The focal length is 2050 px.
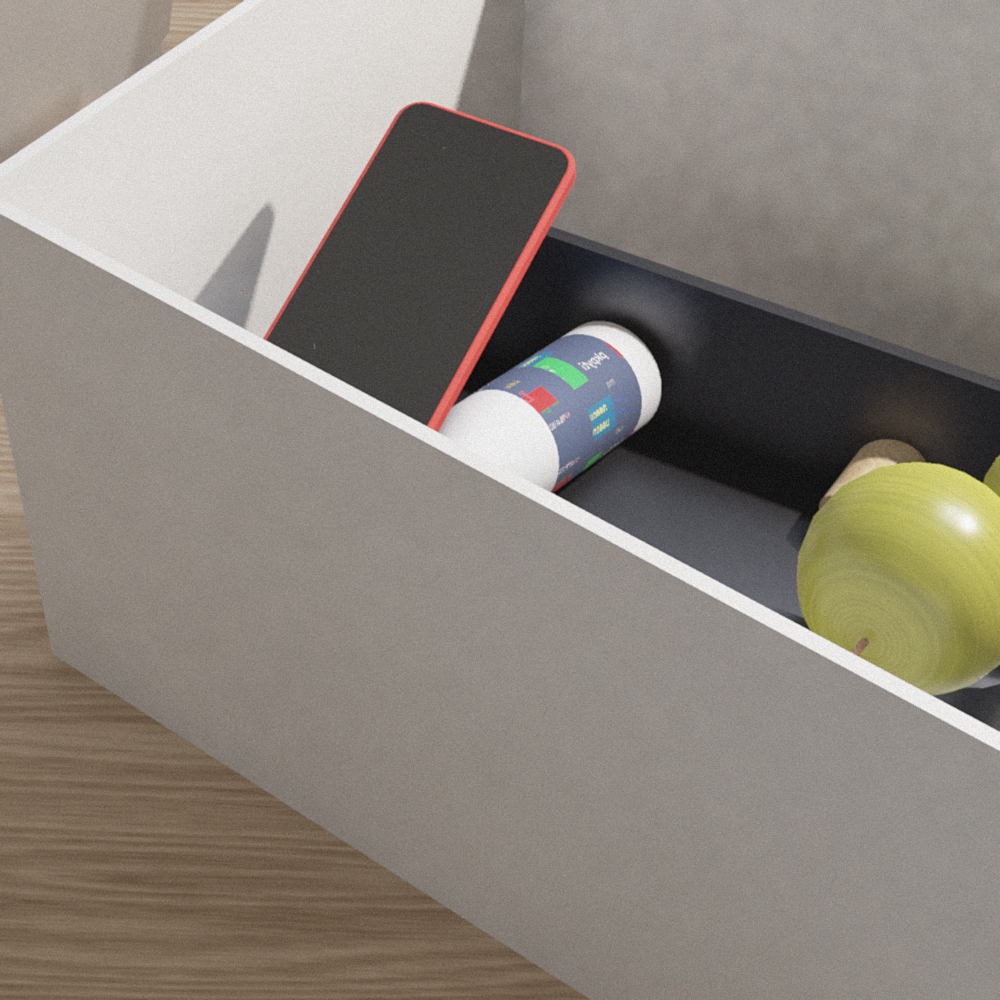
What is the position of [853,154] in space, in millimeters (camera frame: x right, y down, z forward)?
(136, -133, 791)

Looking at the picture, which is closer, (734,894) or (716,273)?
(734,894)

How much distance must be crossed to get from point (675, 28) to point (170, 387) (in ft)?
0.973

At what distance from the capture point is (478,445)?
0.711m

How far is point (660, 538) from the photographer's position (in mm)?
768

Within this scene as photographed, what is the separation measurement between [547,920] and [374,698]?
9.4cm

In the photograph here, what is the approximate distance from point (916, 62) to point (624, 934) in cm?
33.3

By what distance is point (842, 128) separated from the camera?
78.6cm

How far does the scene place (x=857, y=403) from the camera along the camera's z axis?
2.521 ft

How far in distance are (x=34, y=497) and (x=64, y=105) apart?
0.285m

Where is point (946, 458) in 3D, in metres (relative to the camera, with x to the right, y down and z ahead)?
(0.167, -0.016, 0.768)

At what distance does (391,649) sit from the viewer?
62.7 centimetres

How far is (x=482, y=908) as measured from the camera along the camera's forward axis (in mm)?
693

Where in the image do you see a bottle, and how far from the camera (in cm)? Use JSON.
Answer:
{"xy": [561, 405], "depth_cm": 73.6}

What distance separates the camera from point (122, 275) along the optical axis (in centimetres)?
59.6

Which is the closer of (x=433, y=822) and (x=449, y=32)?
(x=433, y=822)

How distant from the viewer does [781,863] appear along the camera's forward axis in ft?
1.870

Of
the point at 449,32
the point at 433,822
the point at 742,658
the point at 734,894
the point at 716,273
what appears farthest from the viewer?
the point at 716,273
